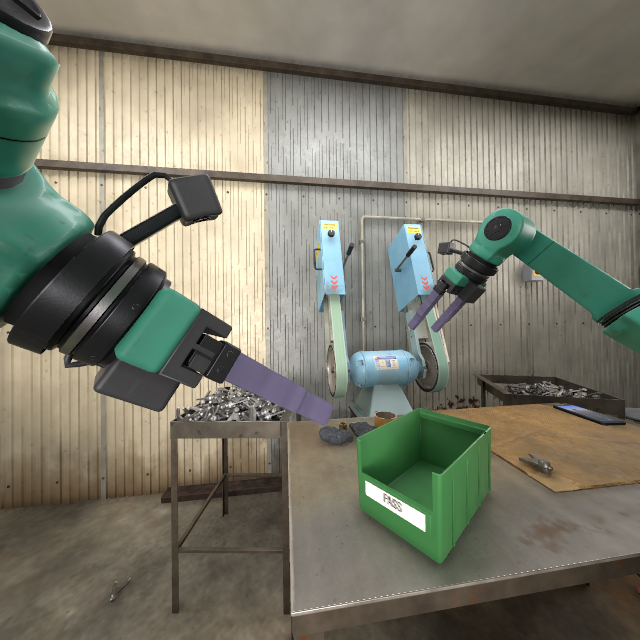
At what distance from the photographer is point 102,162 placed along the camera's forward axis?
142.6cm

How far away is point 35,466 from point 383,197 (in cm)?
257.8

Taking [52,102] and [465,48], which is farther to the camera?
[465,48]

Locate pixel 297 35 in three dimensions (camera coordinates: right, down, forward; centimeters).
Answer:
(-12.7, -160.3, 140.8)

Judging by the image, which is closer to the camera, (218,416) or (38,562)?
(218,416)

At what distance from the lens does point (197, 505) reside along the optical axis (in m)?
1.35

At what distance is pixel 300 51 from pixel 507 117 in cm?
149.7

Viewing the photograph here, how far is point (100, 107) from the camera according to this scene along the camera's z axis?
1427mm

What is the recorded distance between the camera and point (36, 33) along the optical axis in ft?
0.25

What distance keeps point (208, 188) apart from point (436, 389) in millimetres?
1276

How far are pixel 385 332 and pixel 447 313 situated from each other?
3.639ft

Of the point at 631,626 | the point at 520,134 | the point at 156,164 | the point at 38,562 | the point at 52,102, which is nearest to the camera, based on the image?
the point at 52,102

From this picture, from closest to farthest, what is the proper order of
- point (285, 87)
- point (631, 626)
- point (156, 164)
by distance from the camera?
point (631, 626) < point (156, 164) < point (285, 87)

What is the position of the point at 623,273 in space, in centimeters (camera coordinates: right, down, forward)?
(232.5, -35.6, 191.5)

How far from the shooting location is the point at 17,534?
118.1 cm

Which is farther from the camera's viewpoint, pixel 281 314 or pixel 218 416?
pixel 281 314

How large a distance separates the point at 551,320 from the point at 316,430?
2.03m

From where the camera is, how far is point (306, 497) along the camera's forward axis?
1.563ft

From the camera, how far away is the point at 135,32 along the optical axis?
1.38 meters

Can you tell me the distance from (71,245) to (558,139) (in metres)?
2.87

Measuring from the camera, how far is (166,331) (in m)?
0.12

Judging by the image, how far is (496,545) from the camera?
370mm

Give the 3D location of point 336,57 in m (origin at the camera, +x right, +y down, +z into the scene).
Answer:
(0.101, -1.604, 1.528)
